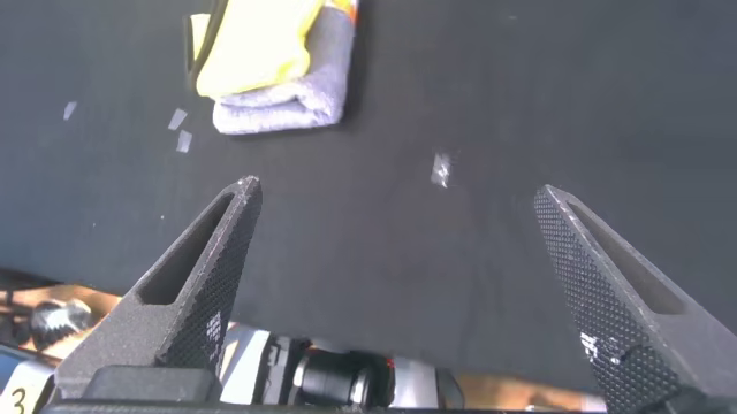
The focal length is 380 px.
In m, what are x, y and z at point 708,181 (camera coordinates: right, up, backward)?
(0.275, 0.024, -0.297)

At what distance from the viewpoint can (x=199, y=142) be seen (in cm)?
45.5

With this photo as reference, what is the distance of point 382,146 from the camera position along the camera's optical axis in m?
0.384

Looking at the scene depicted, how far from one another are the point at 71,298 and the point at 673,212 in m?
0.634

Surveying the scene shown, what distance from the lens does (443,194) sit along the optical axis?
0.354m

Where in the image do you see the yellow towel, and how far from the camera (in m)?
(256, 48), 0.363 m

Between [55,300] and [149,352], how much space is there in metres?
0.505

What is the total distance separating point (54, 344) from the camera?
421 mm

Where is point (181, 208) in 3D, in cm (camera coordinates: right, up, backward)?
(-21.8, 0.3, -44.0)

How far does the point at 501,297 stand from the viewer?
0.319 meters

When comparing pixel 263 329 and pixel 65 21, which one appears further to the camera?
pixel 65 21

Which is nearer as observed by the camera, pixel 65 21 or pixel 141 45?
pixel 141 45

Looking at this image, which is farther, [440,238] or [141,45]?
[141,45]

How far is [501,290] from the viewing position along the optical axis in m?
0.320

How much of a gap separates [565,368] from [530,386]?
3.2 cm

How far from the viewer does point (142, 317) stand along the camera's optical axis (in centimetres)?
7.8

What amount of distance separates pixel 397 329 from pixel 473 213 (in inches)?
4.96

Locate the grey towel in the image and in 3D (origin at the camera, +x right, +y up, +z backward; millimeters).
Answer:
(288,104), at (-83, 114, -398)

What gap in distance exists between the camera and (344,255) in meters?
0.367
